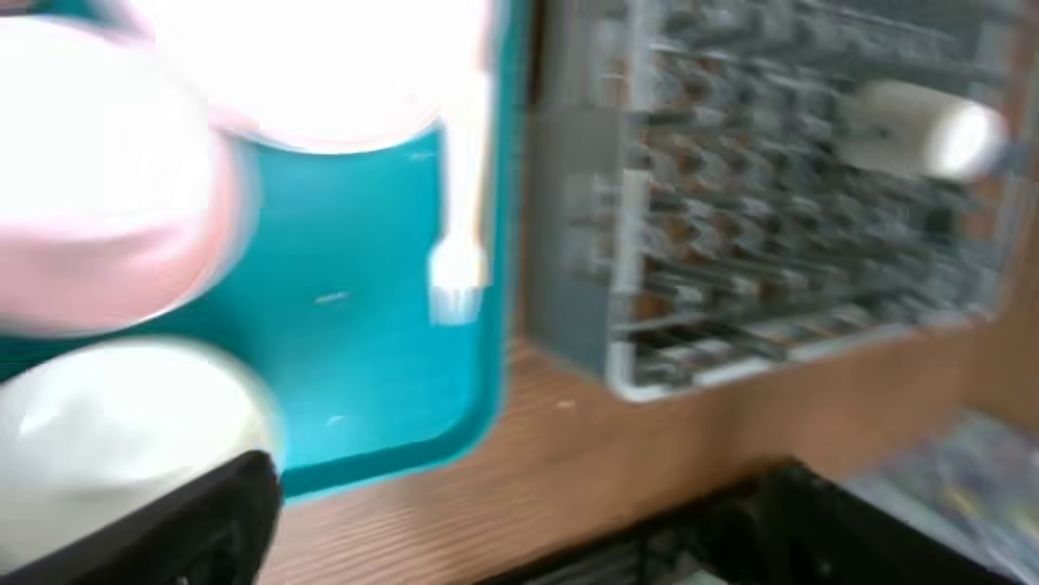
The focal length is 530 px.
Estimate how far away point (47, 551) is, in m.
0.264
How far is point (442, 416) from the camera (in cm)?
36.0
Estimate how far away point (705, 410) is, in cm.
50.2
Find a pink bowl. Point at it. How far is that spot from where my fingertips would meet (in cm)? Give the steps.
Where the fingertips would meet: pixel (515, 480), depth ≈ 9.5 cm
Pink bowl: pixel (98, 212), depth ≈ 24.3 cm
Ahead = object depth - fingertip depth = 24.3 - 9.5 = 14.8 cm
Right of the fingertips ≈ -19.6 cm
Down from the fingertips ≈ -7.2 cm
Total distance = √(ahead² + right² + down²) = √(14.8² + (-19.6)² + (-7.2)²) = 25.6 cm
